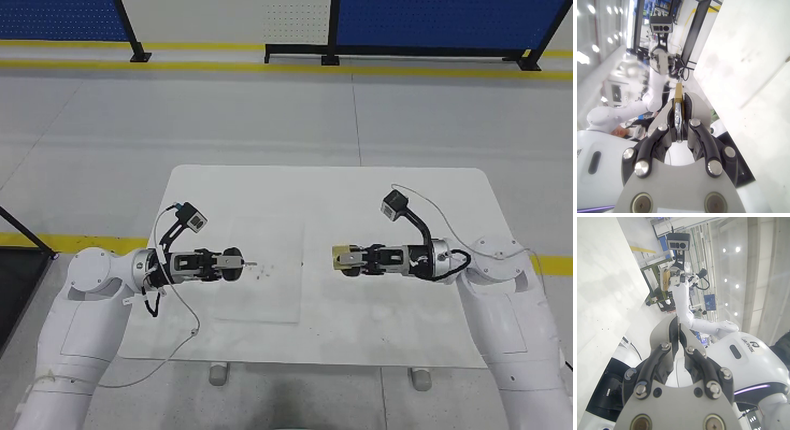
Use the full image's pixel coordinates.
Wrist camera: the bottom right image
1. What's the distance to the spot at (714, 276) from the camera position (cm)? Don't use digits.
Five hundred nine centimetres.
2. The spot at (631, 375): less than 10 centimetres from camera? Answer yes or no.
Yes.
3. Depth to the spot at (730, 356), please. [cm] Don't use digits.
Thirty-eight centimetres.
